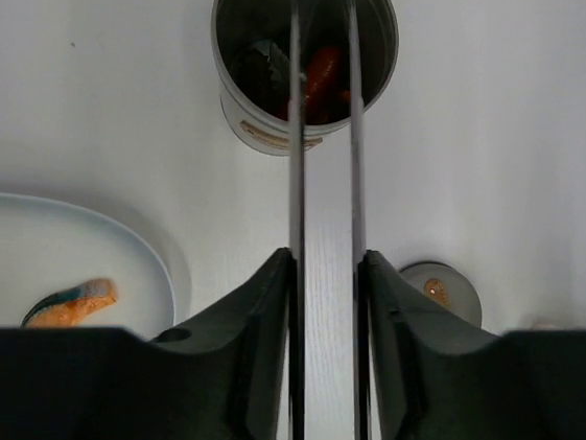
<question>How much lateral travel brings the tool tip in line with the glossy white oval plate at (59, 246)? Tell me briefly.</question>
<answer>Probably 0.220 metres to the left.</answer>
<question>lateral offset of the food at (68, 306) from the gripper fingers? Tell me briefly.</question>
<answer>0.210 metres to the left, approximately.</answer>
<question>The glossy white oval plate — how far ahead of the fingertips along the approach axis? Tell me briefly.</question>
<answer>Approximately 0.102 metres.</answer>
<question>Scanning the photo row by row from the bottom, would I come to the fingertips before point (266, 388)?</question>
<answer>No.</answer>
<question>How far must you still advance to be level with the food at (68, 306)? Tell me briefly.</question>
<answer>Looks like 0.064 metres.</answer>
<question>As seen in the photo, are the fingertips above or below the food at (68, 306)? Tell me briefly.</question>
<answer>The fingertips appear above the food at (68, 306) in the photo.</answer>
